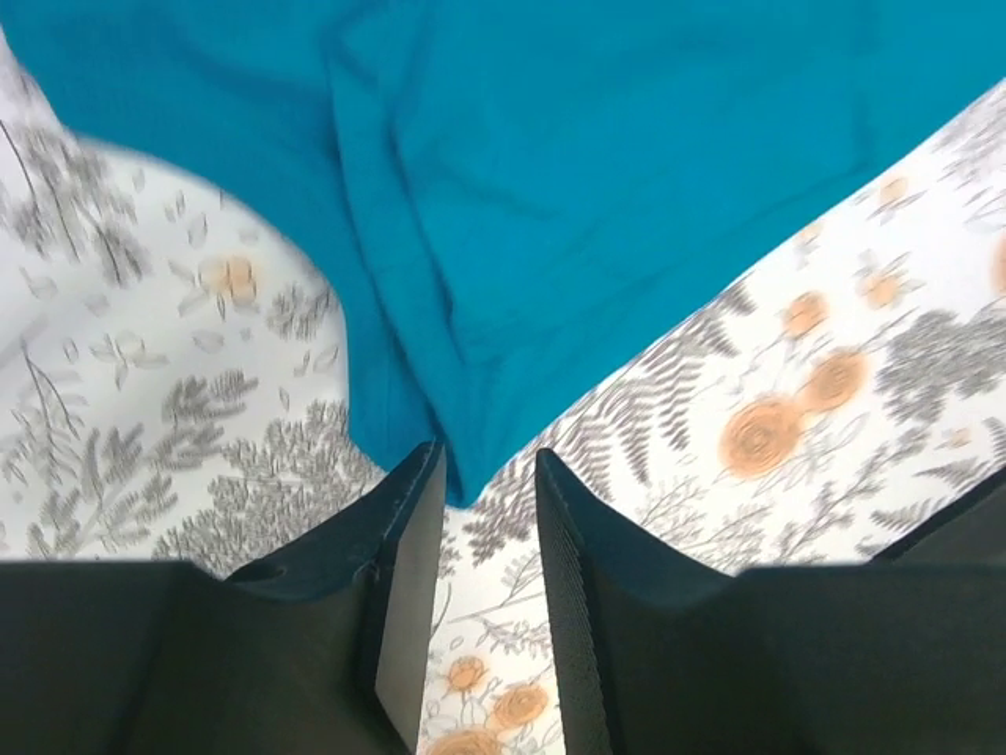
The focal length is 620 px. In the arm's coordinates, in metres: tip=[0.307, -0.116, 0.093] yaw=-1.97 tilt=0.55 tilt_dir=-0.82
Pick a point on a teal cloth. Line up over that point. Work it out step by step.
Teal cloth: at (522, 184)
Going straight down, the gripper lands at: (438, 362)
Error right in the picture ≈ 0.028 m
Error up in the picture ≈ 0.058 m
Picture right, in the arm's axes = (cos(yaw), sin(yaw)) = (cos(-1.97), sin(-1.97)) = (-0.389, -0.921)
Picture up, in the arm's axes = (-sin(yaw), cos(yaw)) = (0.921, -0.389)
Move = error right · picture right + error up · picture up = 0.028 · (-0.389, -0.921) + 0.058 · (0.921, -0.389) = (0.043, -0.048) m
Goal = tip + move = (0.307, -0.116) + (0.043, -0.048) = (0.350, -0.164) m
Length of the move = √(0.043² + (-0.048)²) = 0.064 m
Lined up to begin with (within 0.02 m)? 0.064 ≥ 0.02, so no
